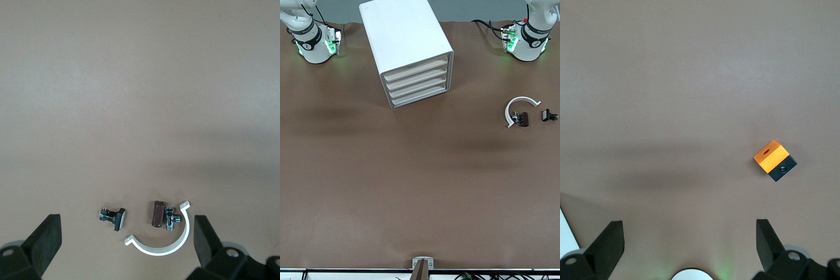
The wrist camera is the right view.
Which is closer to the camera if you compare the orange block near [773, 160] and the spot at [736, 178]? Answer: the orange block near [773, 160]
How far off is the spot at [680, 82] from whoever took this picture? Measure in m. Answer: 0.598m
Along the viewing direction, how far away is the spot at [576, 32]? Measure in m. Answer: 0.588m
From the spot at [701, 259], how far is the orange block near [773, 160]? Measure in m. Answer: 0.383m
